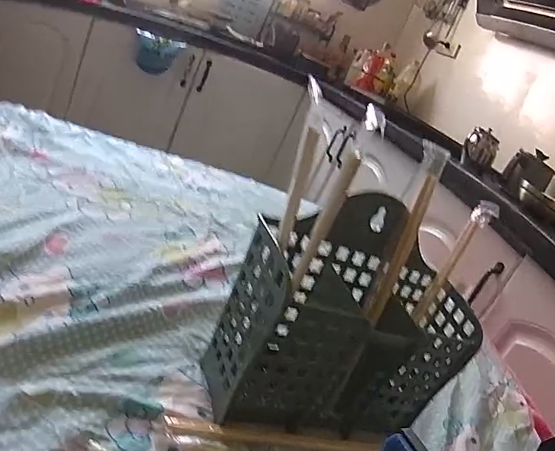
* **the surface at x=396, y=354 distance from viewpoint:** 296 millimeters.
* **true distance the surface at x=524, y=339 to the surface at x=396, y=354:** 526 millimeters.
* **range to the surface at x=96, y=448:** 221 millimeters.
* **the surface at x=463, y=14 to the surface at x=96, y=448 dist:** 2217 millimeters.
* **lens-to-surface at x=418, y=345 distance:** 297 millimeters.
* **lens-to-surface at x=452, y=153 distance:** 1422 millimeters.
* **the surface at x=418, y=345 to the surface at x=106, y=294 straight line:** 233 millimeters.
